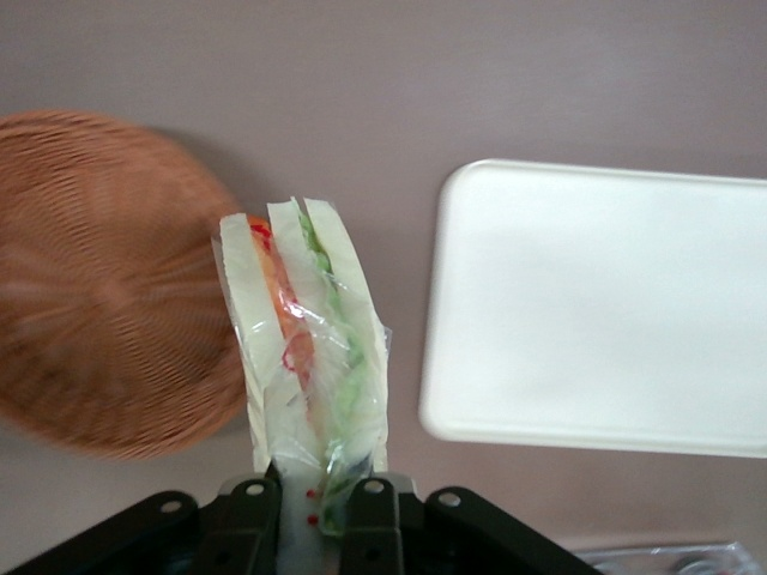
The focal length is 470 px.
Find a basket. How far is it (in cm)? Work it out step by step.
Pixel: (97, 276)
Opposite edges: (122, 121), (122, 457)
Span in the image = 457 - 121 = 336 px
Actual span ≈ 28.8 cm
Depth = focal length · actual span / span in the image = 470 · 28.8 / 336 = 40.3 cm
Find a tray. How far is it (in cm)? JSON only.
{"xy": [599, 301], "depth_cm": 42.2}
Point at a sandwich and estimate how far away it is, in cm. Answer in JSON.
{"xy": [306, 337], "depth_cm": 13.5}
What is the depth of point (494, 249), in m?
0.408
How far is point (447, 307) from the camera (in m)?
0.424
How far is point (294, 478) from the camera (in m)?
0.125
